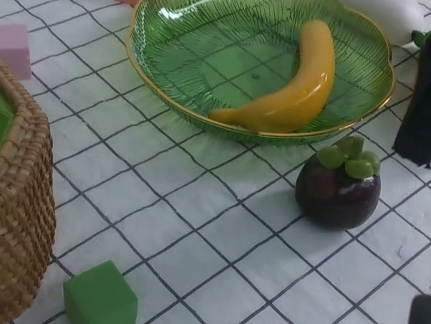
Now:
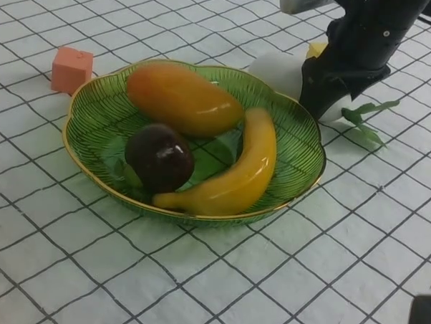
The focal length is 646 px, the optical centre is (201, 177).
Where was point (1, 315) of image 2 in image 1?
[66, 221]
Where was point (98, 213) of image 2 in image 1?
[160, 127]
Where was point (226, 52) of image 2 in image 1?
out of view
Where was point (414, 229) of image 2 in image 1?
out of view
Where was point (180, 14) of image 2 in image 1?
out of view
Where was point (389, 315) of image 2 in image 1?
out of view
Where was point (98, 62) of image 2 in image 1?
out of view
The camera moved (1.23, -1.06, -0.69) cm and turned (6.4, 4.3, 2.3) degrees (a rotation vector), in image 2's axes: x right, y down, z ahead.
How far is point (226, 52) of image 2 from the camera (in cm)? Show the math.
Same point in image 1: out of view, so can't triangulate
Depth ≈ 82.9 cm
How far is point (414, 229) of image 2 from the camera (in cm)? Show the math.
Same point in image 1: out of view, so can't triangulate
Depth ≈ 62.9 cm
